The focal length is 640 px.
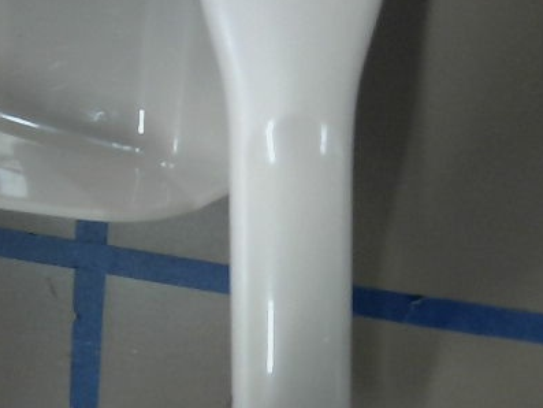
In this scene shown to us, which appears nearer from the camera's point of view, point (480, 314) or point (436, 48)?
point (436, 48)

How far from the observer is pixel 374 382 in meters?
0.196

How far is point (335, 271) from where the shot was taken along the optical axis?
0.384ft

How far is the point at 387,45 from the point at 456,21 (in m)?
0.017

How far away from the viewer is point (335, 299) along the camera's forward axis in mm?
117

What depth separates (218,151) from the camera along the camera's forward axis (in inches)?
6.68

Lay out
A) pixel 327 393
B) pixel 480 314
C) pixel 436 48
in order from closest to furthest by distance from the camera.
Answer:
pixel 327 393, pixel 436 48, pixel 480 314

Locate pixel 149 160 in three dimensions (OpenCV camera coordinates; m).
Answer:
(-0.034, -0.012, 0.176)

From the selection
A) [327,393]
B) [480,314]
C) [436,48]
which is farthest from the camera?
[480,314]

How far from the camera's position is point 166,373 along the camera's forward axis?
0.200 metres

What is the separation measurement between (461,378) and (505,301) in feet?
0.092

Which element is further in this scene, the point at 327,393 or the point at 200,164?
the point at 200,164

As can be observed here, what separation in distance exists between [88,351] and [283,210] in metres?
0.114

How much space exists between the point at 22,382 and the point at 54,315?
2.9cm

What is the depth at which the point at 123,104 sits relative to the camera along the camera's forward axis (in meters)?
0.171

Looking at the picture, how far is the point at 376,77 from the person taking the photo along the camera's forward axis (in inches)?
6.67

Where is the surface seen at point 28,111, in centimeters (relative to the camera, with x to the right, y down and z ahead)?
(-6.7, -2.6, 17.4)

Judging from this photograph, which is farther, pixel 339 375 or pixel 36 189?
pixel 36 189

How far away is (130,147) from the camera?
0.575 ft

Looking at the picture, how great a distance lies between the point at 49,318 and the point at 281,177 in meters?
0.116

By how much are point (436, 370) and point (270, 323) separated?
0.098m

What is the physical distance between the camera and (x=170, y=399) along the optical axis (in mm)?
203

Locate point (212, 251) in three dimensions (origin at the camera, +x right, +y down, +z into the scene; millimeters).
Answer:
(-17, 14, 187)
